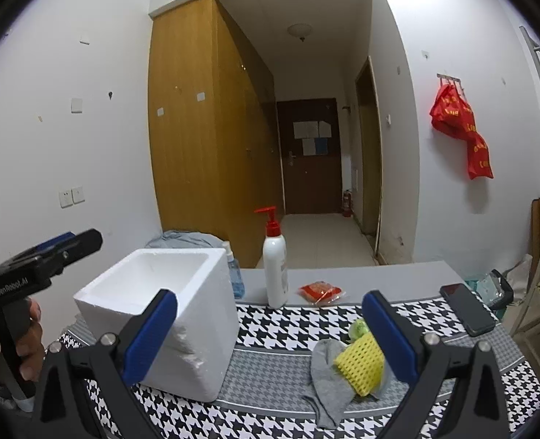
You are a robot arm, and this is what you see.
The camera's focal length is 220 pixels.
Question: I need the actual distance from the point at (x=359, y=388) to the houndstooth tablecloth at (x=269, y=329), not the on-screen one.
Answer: 20.2 centimeters.

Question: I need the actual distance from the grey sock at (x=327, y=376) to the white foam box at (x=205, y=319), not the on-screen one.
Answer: 17.2 centimeters.

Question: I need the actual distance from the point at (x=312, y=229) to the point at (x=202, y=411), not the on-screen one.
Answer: 309.5 centimeters.

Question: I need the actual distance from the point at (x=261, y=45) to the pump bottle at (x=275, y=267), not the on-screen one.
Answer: 295.3 centimeters.

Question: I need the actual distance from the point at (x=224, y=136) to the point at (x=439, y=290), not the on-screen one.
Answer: 154.5 centimeters.

